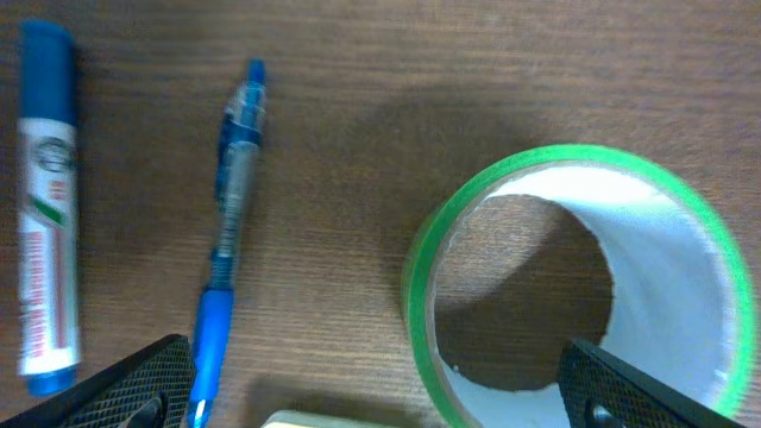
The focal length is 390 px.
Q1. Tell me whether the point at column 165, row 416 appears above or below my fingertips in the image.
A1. below

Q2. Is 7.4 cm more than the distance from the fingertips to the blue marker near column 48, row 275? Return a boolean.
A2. false

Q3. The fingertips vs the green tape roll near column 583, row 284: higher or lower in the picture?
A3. lower

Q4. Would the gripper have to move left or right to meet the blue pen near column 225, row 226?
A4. left

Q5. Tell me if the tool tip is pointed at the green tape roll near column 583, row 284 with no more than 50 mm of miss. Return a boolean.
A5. false

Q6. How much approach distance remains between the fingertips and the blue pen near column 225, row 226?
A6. 5.7 cm

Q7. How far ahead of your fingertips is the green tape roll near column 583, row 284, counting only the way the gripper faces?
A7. 5.3 cm

